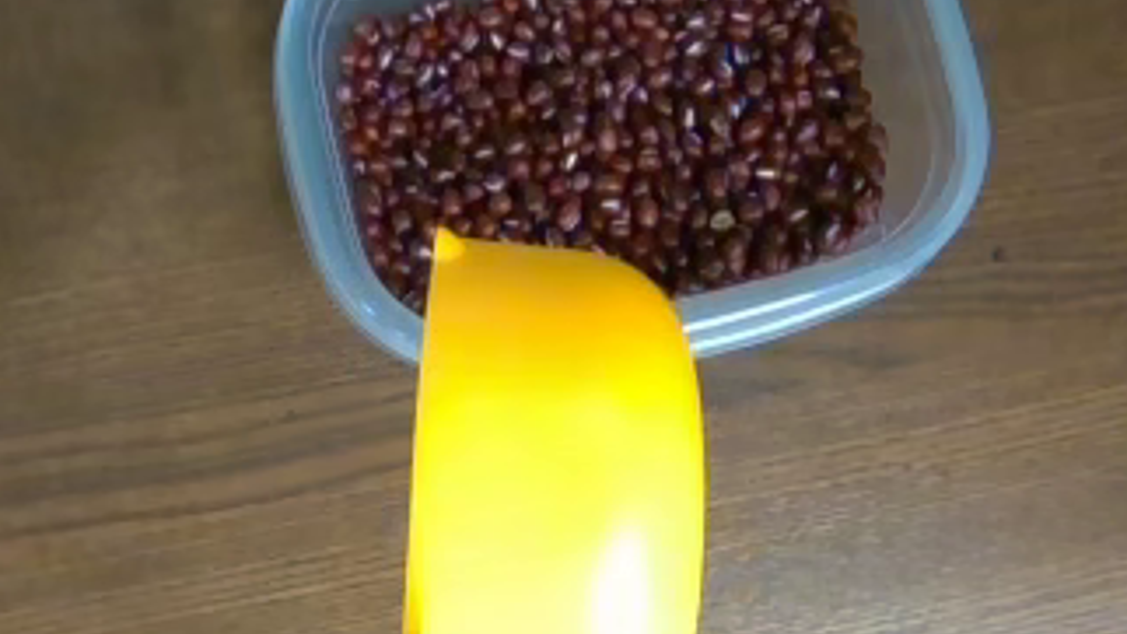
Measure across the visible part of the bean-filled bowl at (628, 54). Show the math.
Real size ≈ 16.2 cm
Edges: (290, 173), (966, 37)
Apparent size = √((966 - 290)² + (173 - 37)²) = 690 px
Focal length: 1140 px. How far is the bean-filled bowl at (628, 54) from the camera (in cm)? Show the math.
Distance = focal length · real size / apparent size = 1140 · 16.2 / 690 = 26.8 cm
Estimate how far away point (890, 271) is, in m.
0.262
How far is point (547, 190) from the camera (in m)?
0.289
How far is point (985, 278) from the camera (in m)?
0.336
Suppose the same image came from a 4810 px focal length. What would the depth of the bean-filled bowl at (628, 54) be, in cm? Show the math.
Distance = focal length · real size / apparent size = 4810 · 16.2 / 690 = 112.9 cm
